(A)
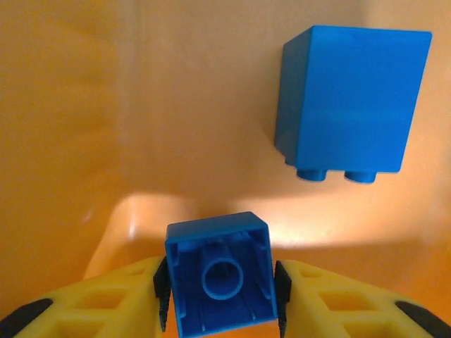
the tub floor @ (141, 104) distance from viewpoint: 4.2 in
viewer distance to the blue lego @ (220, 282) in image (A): 3.6 in
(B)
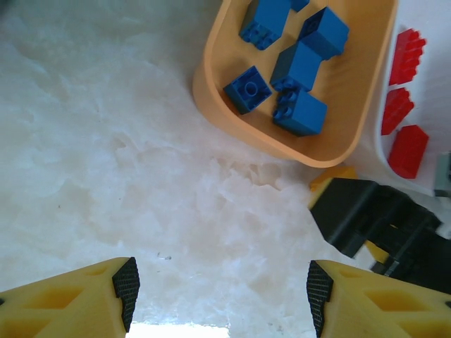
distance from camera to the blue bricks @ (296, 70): 10.5 in
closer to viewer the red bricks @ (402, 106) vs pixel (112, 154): Pixel (112, 154)
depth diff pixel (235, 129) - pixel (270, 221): -2.5 in
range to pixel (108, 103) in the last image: 9.1 in
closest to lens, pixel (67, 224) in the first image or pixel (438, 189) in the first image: Pixel (67, 224) in the first image
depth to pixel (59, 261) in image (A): 3.2 in
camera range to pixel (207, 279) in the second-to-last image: 3.5 in
